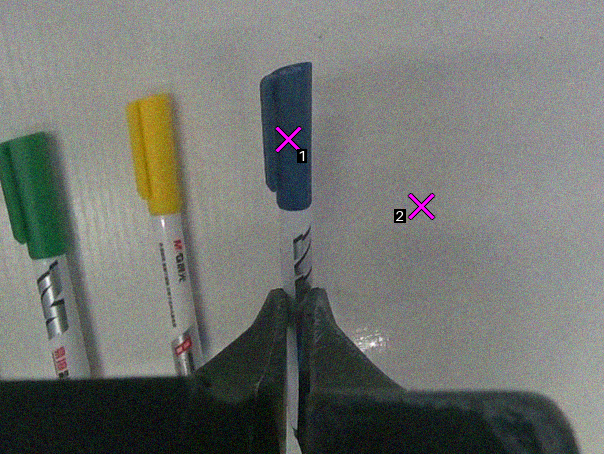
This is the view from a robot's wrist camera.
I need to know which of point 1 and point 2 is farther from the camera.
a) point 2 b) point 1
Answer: a)
